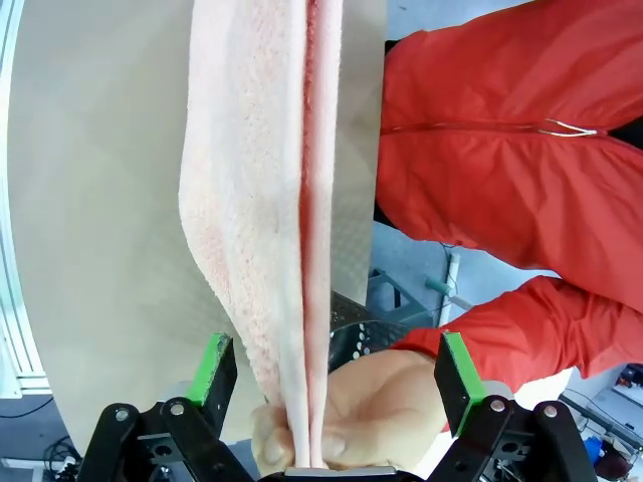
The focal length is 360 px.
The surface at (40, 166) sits thirty-nine centimetres from the camera.
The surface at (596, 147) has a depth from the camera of thirty-one centimetres.
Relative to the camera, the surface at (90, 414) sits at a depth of fifty-one centimetres.
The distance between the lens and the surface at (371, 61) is fifty-seven centimetres.
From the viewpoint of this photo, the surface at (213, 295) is fifty-six centimetres away.
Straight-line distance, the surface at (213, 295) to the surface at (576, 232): fifty-two centimetres.
